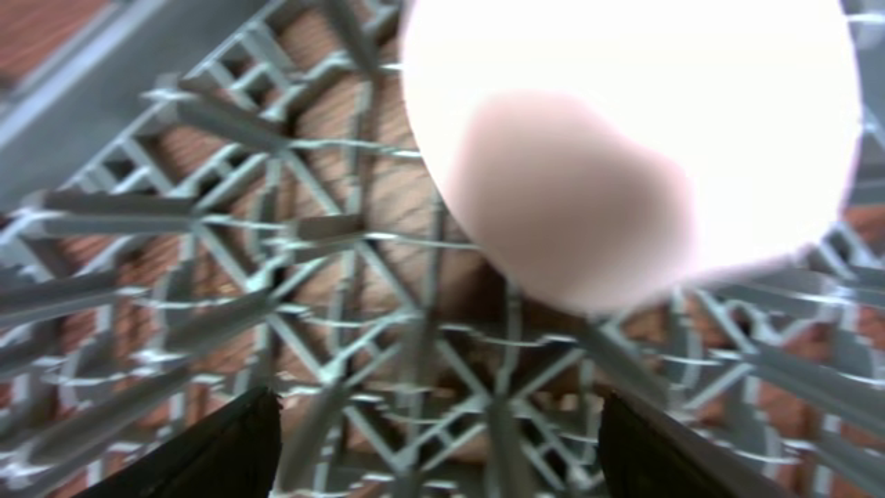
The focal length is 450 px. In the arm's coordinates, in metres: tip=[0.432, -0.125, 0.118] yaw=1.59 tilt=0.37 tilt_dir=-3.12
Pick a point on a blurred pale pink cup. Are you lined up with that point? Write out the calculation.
Blurred pale pink cup: pixel (629, 125)
Where the gripper would land: (440, 305)
Offset right in the picture ≈ 0.051 m
Offset up in the picture ≈ 0.066 m
Picture right, in the arm's axes = (cos(yaw), sin(yaw)) = (cos(1.59), sin(1.59)) = (-0.019, 1.000)
Picture up, in the arm's axes = (-sin(yaw), cos(yaw)) = (-1.000, -0.019)
Move = offset right × picture right + offset up × picture up = 0.051 × (-0.019, 1.000) + 0.066 × (-1.000, -0.019) = (-0.067, 0.050) m
New position = tip + move = (0.432, -0.125) + (-0.067, 0.050) = (0.365, -0.075) m
Distance to move = √((-0.067)² + 0.050²) = 0.084 m
Lined up (within 0.02 m)? 0.084 ≥ 0.02, so no
